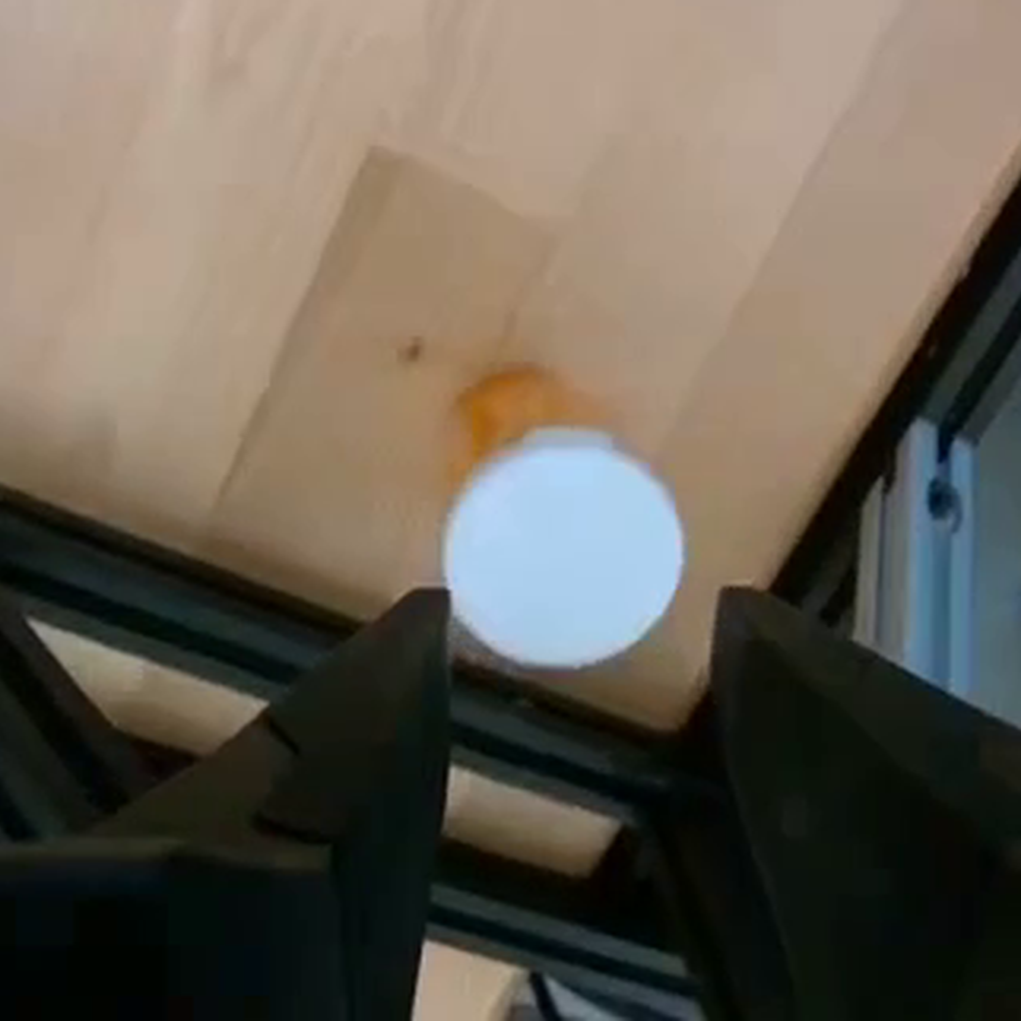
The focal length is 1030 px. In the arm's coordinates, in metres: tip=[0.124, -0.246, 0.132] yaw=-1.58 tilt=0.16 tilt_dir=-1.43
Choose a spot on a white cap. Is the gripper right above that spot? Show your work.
White cap: pixel (559, 527)
Spot straight below the gripper: (432, 348)
Gap right in the image ~ 0.016 m
Gap up in the image ~ -0.021 m
Image right, in the arm's axes = (cos(yaw), sin(yaw)) = (cos(-1.58), sin(-1.58)) = (-0.009, -1.000)
Image up, in the arm's axes = (-sin(yaw), cos(yaw)) = (1.000, -0.009)
Move = gap right * image right + gap up * image up = 0.016 * (-0.009, -1.000) + (-0.021) * (1.000, -0.009) = (-0.021, -0.016) m
New position = tip + move = (0.124, -0.246) + (-0.021, -0.016) = (0.103, -0.262) m
Length of the move = sqrt((-0.021)**2 + (-0.016)**2) = 0.026 m
Lined up (within 0.02 m)? 0.026 >= 0.02, so no
